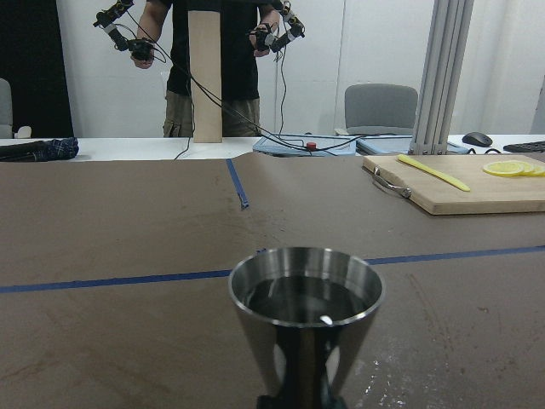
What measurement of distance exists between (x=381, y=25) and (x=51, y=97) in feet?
6.703

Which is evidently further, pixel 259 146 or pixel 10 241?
pixel 259 146

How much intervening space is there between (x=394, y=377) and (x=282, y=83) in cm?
247.8

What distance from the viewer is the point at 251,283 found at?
0.188 meters

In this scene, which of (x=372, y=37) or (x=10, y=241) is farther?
(x=372, y=37)

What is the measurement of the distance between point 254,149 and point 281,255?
0.980m

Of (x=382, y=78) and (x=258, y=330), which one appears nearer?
(x=258, y=330)

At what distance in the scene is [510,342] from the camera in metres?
0.280

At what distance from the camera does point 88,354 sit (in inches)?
10.10

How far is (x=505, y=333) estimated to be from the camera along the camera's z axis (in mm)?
289

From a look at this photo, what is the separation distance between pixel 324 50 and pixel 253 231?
236.5 centimetres

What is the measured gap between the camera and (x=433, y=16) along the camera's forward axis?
686 millimetres

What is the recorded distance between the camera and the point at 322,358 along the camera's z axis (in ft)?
0.507

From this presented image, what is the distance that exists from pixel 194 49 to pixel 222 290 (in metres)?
1.040

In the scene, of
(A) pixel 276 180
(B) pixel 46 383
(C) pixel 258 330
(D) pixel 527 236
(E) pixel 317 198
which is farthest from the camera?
(A) pixel 276 180

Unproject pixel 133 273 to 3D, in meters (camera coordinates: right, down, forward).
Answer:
(-0.124, 0.059, 0.353)

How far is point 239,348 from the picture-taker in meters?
0.267

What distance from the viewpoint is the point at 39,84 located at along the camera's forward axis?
214.5 centimetres

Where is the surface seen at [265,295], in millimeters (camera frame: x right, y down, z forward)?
(-4, 42, 190)

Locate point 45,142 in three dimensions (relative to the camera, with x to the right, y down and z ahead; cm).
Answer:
(-59.0, -16.6, 102.5)

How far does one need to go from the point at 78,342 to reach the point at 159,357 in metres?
0.059

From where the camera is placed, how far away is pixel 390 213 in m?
0.503

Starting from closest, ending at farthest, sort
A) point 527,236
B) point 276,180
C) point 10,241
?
point 10,241
point 527,236
point 276,180
